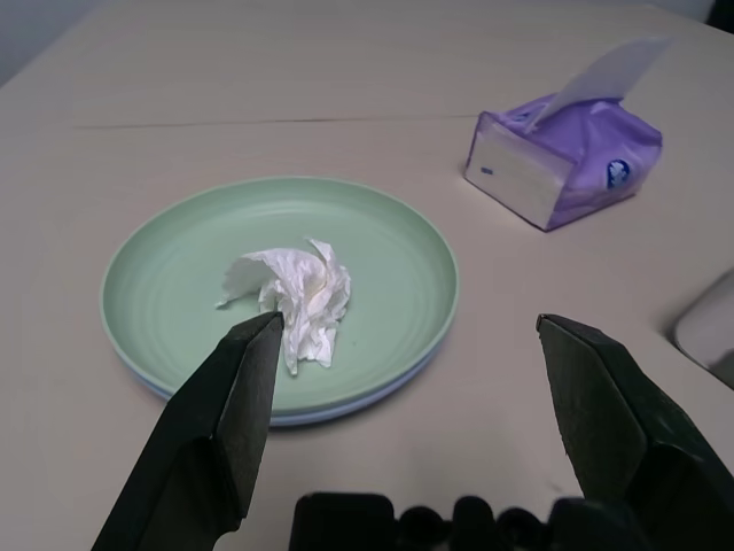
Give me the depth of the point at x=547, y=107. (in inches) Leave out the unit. 12
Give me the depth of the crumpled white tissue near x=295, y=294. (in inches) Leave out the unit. 8
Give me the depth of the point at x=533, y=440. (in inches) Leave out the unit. 8
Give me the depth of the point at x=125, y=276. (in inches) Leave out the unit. 9
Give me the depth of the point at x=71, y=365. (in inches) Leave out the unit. 9
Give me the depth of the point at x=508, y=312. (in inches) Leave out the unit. 11
